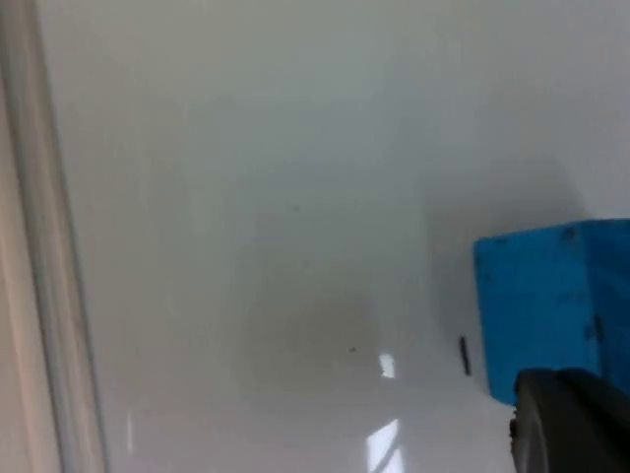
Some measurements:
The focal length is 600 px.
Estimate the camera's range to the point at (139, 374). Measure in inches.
6.5 inches
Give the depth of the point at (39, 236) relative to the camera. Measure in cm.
16.4 centimeters
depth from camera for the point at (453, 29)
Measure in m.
0.203 meters
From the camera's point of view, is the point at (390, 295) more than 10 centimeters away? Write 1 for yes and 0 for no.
1
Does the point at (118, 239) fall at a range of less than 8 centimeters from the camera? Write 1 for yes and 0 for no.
0
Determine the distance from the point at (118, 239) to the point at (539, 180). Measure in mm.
136 millimeters
